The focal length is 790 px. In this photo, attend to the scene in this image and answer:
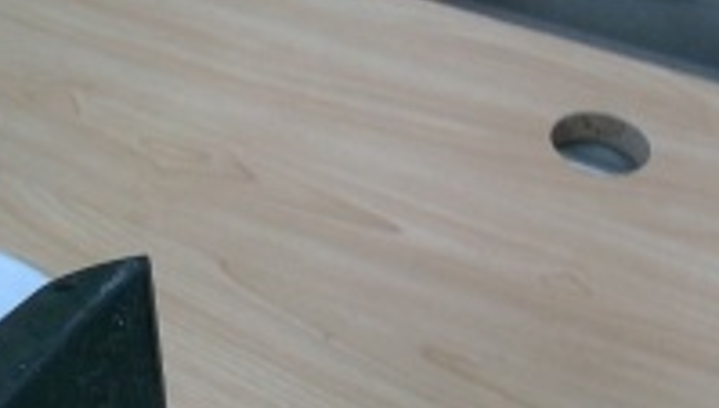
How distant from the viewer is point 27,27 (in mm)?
454

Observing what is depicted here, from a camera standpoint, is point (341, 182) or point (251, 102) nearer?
point (341, 182)

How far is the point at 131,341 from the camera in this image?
0.09 metres

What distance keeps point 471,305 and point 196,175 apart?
0.461 feet

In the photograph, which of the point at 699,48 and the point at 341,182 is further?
the point at 699,48

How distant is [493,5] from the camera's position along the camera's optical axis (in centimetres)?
168.9

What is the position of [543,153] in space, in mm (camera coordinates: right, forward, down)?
(90, 378, -25)

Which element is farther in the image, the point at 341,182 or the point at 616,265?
the point at 341,182

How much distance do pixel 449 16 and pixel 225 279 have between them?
0.774 ft

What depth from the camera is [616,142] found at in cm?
39.4

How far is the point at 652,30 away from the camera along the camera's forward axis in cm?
163.2

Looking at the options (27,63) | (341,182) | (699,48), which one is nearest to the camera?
(341,182)

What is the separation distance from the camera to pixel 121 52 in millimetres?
436

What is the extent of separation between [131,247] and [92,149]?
0.07 metres

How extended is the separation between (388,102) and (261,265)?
12.6cm

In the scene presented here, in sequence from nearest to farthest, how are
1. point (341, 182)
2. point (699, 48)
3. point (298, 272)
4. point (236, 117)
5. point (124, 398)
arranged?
point (124, 398) → point (298, 272) → point (341, 182) → point (236, 117) → point (699, 48)

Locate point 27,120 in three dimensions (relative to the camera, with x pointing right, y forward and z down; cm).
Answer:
(-15.7, 39.1, -3.9)

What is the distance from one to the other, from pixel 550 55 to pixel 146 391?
0.39 metres

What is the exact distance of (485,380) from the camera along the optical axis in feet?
0.92

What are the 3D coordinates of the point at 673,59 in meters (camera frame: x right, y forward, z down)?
(0.638, 1.556, -0.294)

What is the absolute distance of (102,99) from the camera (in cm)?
40.5

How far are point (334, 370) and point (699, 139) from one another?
231mm

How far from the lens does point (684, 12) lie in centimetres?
169.5
